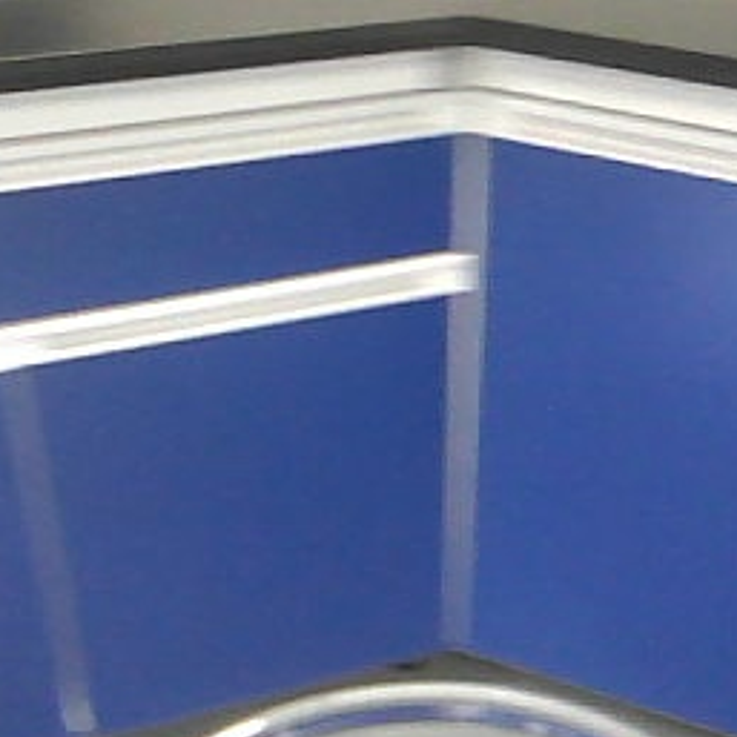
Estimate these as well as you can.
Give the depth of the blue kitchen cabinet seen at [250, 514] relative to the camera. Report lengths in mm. 1271
